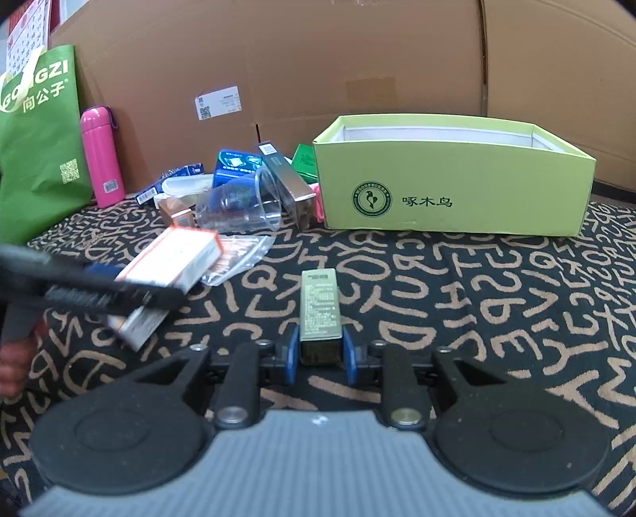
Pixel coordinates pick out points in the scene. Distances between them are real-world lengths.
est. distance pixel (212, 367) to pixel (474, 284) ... 18.9 cm
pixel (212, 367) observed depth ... 8.6 cm
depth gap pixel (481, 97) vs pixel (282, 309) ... 13.4 cm
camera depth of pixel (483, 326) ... 16.7 cm
